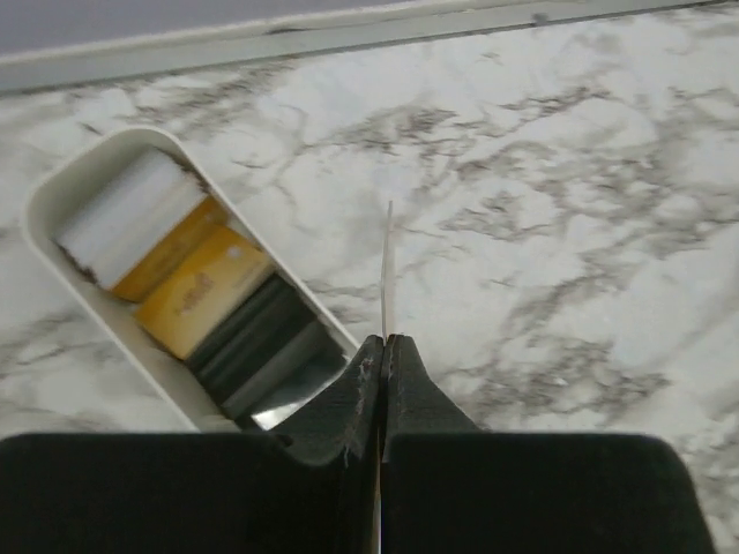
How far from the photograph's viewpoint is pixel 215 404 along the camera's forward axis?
335 millimetres

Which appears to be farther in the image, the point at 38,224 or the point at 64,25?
the point at 64,25

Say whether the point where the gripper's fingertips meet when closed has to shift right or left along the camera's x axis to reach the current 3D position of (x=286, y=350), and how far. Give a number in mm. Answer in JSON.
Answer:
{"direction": "left", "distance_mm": 62}

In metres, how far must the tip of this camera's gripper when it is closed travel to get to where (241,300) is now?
0.22

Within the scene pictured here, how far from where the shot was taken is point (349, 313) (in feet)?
1.23

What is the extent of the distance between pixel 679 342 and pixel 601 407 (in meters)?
0.09

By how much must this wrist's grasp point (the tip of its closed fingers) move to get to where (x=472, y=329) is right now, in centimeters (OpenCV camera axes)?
(7.3, 1.9, 22.7)

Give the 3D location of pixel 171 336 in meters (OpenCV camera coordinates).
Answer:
(-0.130, 0.039, 0.343)

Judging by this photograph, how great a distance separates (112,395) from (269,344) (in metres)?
0.12

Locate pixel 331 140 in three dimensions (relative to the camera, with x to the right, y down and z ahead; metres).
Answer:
(-0.029, -0.109, 0.405)

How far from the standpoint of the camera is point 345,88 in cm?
41.6

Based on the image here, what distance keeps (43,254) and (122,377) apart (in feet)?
0.34

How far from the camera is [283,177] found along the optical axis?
397mm

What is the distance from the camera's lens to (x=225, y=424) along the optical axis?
324 millimetres

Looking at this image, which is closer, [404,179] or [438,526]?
[438,526]

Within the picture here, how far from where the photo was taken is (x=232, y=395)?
33.7 centimetres

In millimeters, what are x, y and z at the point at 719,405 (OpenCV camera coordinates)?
(277, 102, 368)

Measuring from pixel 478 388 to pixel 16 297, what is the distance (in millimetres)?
336

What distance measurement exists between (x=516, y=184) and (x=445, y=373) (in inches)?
6.51

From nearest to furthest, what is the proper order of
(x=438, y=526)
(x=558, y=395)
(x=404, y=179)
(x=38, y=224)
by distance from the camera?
(x=438, y=526), (x=38, y=224), (x=558, y=395), (x=404, y=179)

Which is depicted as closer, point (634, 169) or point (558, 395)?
point (558, 395)

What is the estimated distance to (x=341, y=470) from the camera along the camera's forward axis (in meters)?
0.04

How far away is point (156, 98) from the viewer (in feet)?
1.34

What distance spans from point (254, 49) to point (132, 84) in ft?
0.33

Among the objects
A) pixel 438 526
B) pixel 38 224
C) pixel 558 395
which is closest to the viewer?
pixel 438 526

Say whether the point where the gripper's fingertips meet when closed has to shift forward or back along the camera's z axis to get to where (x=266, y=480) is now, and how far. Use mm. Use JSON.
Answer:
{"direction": "back", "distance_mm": 115}

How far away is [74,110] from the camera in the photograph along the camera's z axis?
404mm
